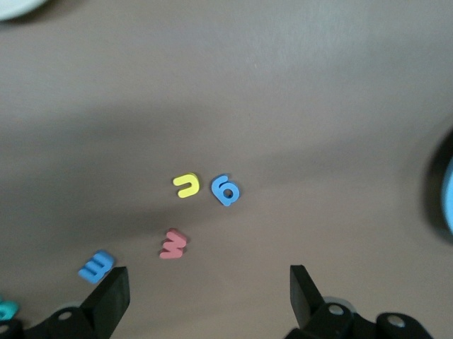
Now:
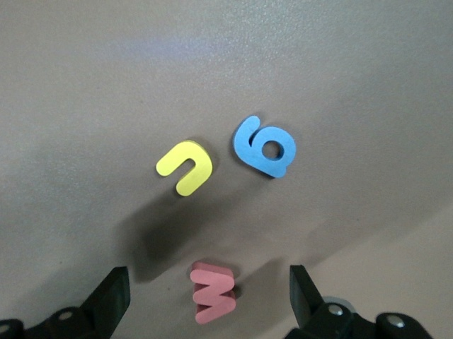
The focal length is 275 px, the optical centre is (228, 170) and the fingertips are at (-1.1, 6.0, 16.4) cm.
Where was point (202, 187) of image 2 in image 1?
[190, 196]
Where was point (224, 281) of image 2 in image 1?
[181, 242]
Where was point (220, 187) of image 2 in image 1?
[198, 199]
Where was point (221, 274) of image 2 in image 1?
[181, 238]
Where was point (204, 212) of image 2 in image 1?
[186, 207]
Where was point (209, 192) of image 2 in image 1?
[192, 200]
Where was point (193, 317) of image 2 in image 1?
[159, 254]
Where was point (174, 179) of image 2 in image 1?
[179, 188]
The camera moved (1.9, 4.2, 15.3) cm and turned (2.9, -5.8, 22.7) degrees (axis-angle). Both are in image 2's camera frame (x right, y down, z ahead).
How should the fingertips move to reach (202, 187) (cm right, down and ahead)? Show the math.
Same point in image 1: (190, 196)
Lens distortion: small
Corrected for the turn = (190, 196) rotated by (-2.9, 5.8, -22.7) degrees = (233, 217)
Disparity in x = 233 - 202 = 31 px
Pixels from centre = 233 - 228 = 5 px
Depth = (focal length * move right - pixels from centre * move ahead) / disparity = (275 * 1.9 - 5 * 15.3) / 31 = (522.5 - 76.5) / 31 = 446 / 31 = 14.4 cm
Right of the camera = (x - centre x) * depth / focal length = (202 - 228) * 14.4 / 275 = -1.4 cm
Down from the camera = (y - centre y) * depth / focal length = (187 - 170) * 14.4 / 275 = 0.9 cm
Offset = (right, down, depth) - fingertips = (-1.4, 0.9, 14.4) - (-1.1, 6.0, 16.4) = (-0.3, -5.1, -2.0) cm
Would closing now pinch that exact spot? no
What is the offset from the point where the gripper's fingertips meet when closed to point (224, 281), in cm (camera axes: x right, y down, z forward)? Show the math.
Same point in image 1: (181, 242)
Lens distortion: small, but the point shifts too little to triangulate reliably
Depth by eye ≈ 15.6 cm
Right of the camera = (x - centre x) * depth / focal length = (224 - 228) * 15.6 / 275 = -0.2 cm
Down from the camera = (y - centre y) * depth / focal length = (281 - 170) * 15.6 / 275 = 6.3 cm
Offset = (right, down, depth) - fingertips = (-0.2, 6.3, 15.6) - (-1.1, 6.0, 16.4) = (0.9, 0.3, -0.8) cm
Would closing now pinch that exact spot? yes
